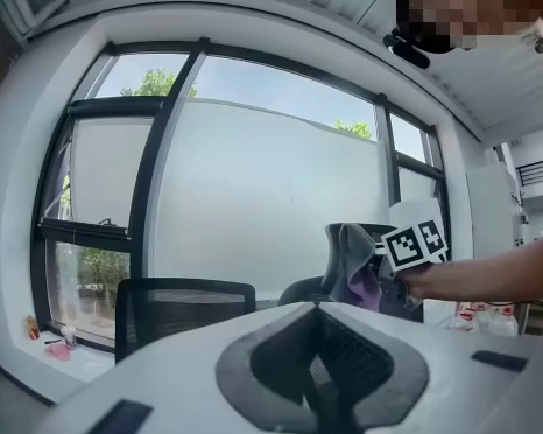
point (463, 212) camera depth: 45.1 inches
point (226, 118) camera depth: 44.0 inches
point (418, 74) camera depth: 39.2 inches
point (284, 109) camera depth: 48.1 inches
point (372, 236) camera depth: 18.5 inches
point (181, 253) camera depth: 39.2 inches
